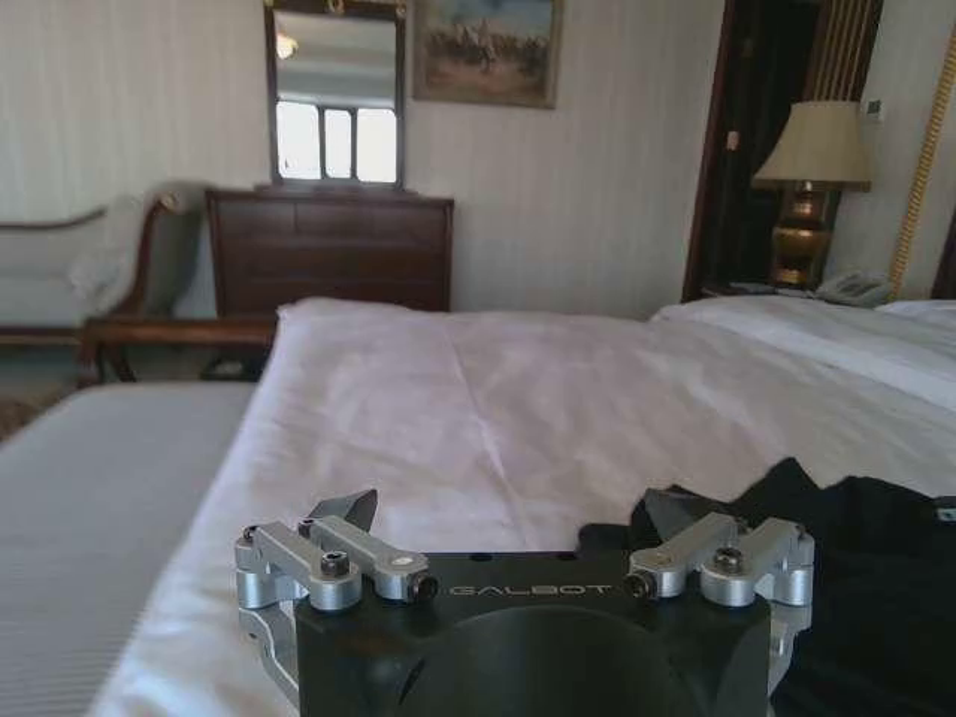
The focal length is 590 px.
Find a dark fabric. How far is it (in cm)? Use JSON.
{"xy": [877, 650], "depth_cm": 38.2}
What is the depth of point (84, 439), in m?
1.06
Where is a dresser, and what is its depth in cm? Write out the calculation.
Pixel: (369, 245)
Edges: (212, 253), (450, 247)
Span in pixels = sqrt((450 - 212)**2 + (253 - 247)**2) = 238 px
Physical span ~ 110.4 cm
Depth = focal length * physical span / span in pixels = 590 * 110.4 / 238 = 273.7 cm
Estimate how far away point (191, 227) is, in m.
2.78
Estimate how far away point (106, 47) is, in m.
2.79
